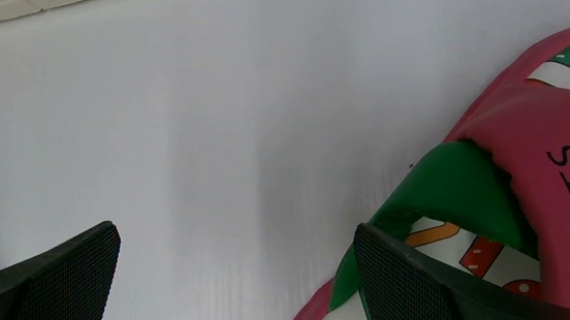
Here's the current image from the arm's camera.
From the fingertips, the distance to the floor flip-flop at column 456, row 210 comes to 79 mm.
